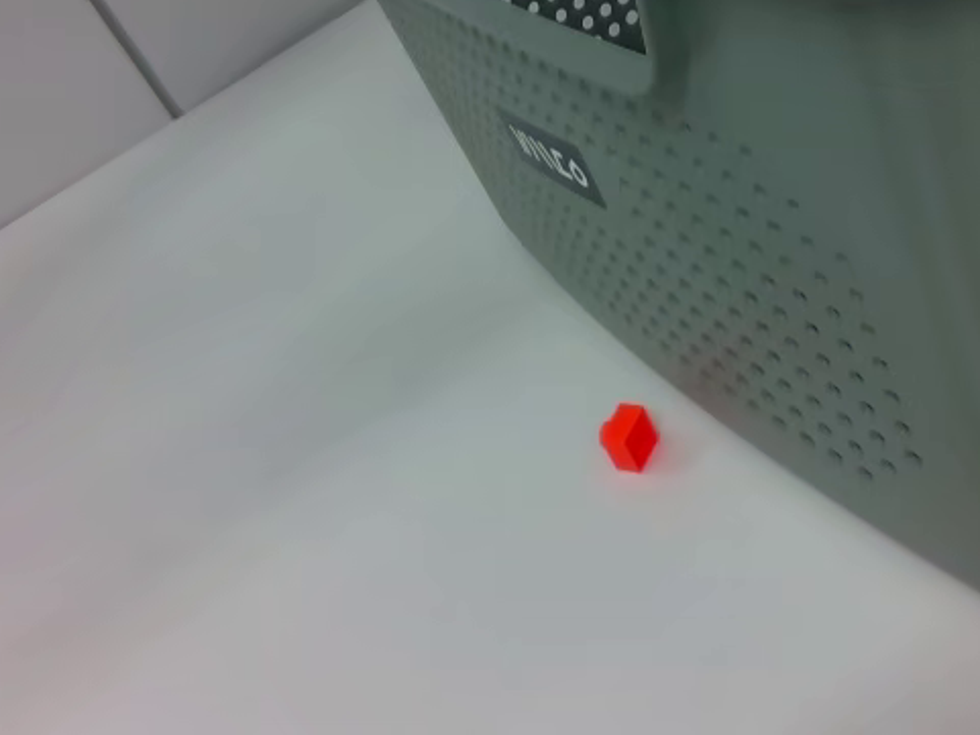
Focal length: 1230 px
[request] Could you figure out which of the storage bin and the small red block is farther away? Format: JSON
[reply] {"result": "small red block"}
[request] Planning a pinch grasp on the small red block: how wide is it in millimeters? Format: JSON
[reply] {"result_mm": 18}
[request] Calculate the distance from the small red block at (628, 434) to the storage bin at (854, 184). In millimeters, please. Format: JSON
[reply] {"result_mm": 180}
